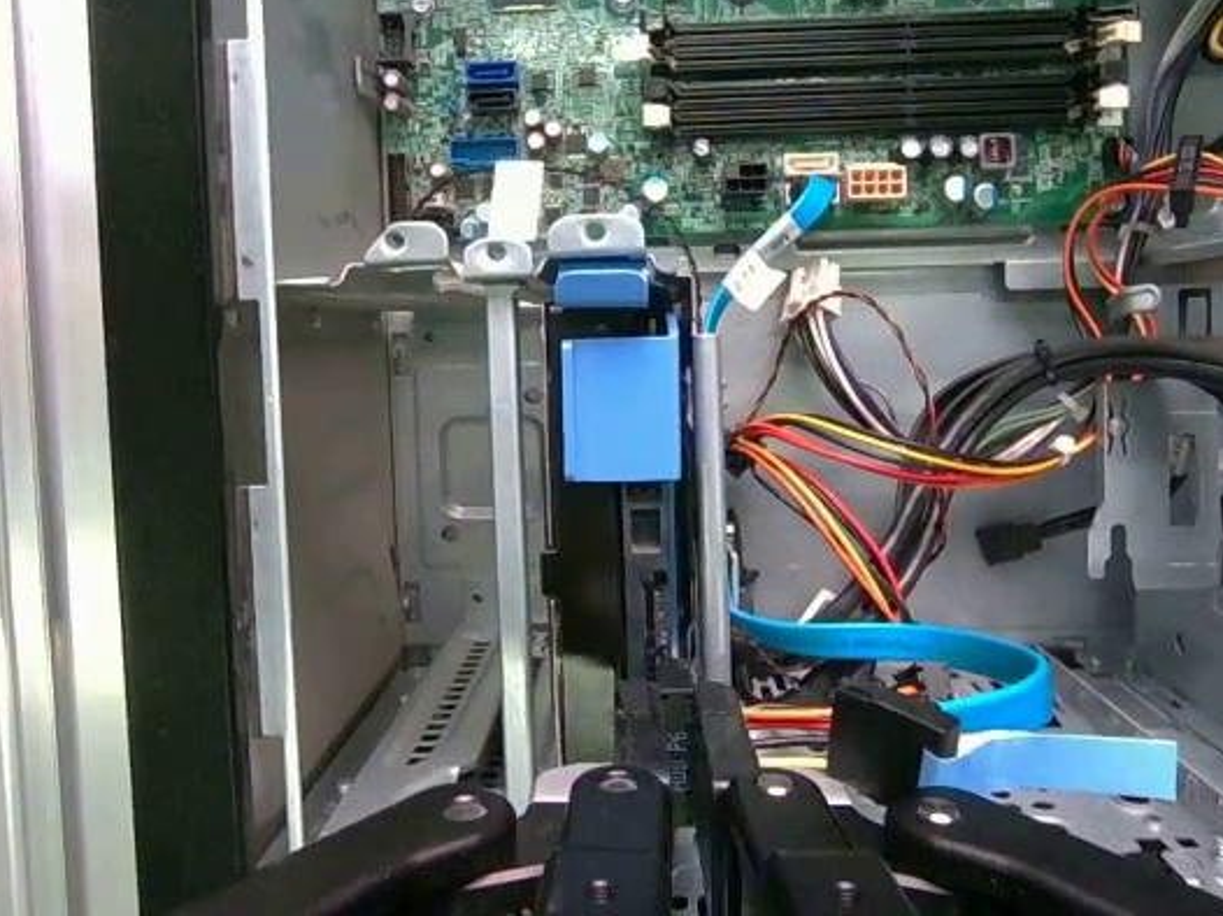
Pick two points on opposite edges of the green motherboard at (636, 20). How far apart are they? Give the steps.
True size ≈ 22.1 cm
Endpoints: (382, 20), (1077, 20)
Apparent size = 1077 - 382 = 695 px
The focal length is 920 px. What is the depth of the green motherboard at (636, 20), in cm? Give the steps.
Depth = focal length × true size / apparent size = 920 × 22.1 / 695 = 29.3 cm
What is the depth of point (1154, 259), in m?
0.28
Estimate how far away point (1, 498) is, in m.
0.33
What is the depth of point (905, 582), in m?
0.25
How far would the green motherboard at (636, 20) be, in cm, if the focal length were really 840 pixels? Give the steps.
Depth = focal length × true size / apparent size = 840 × 22.1 / 695 = 26.7 cm
